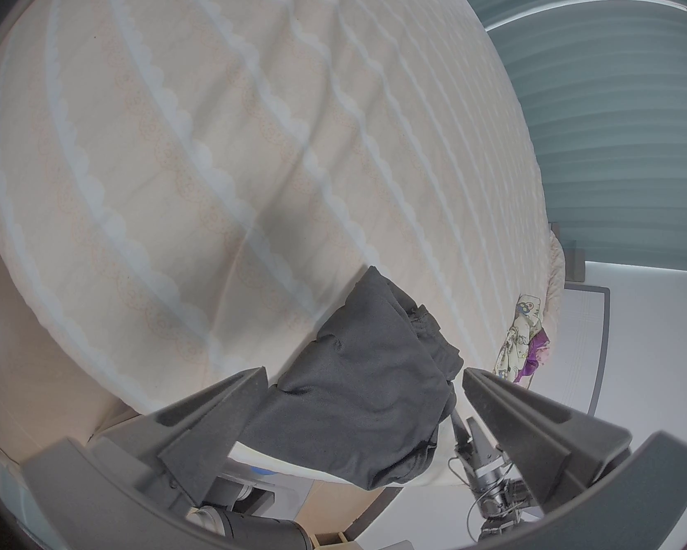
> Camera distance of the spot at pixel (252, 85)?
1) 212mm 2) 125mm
2
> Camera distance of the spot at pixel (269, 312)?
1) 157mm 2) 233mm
1
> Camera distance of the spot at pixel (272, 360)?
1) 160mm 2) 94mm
1
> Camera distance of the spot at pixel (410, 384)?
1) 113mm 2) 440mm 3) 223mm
3
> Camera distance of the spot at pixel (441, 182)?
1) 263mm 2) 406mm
1
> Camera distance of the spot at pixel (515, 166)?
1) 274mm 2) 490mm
2
